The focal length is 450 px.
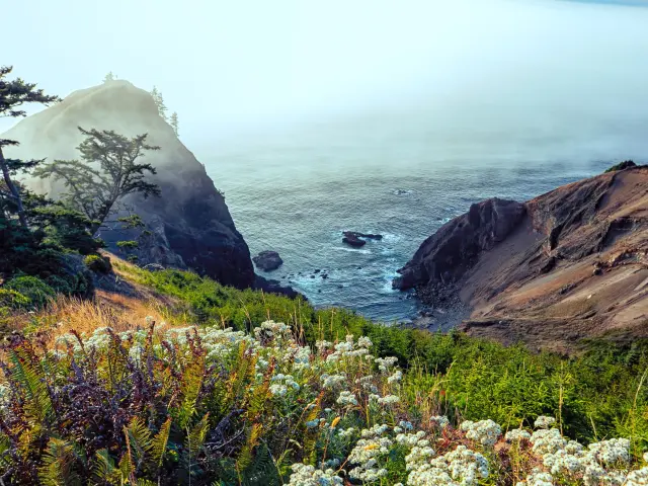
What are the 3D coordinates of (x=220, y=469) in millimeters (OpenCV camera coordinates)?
(-830, 1810, 3570)

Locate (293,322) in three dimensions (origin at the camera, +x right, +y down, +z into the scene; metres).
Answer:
(-0.86, 2.22, 12.46)

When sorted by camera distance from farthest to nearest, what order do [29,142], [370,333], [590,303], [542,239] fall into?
1. [29,142]
2. [542,239]
3. [590,303]
4. [370,333]

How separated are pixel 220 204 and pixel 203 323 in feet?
185

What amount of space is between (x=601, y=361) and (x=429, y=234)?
59.7 meters

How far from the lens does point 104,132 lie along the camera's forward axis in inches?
1177

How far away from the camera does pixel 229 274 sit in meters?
54.3

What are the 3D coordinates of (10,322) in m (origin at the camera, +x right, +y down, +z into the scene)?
(-5.51, 1.40, 7.86)

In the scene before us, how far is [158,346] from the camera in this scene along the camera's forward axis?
17.5 ft

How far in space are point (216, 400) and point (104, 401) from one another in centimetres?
97

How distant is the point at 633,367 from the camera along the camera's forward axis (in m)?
13.3

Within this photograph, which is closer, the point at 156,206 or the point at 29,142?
the point at 156,206

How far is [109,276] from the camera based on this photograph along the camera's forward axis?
20.8m

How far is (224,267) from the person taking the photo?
2121 inches

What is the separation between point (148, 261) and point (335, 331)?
30.3m

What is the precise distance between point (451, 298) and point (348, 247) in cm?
2340

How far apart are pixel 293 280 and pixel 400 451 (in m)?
57.5

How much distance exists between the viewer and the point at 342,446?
14.1 ft

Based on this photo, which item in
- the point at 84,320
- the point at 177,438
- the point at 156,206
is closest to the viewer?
the point at 177,438

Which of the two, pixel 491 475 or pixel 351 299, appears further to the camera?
pixel 351 299

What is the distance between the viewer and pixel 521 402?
19.3ft

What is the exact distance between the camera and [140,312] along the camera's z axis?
38.4 ft

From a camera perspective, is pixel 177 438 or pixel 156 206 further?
pixel 156 206
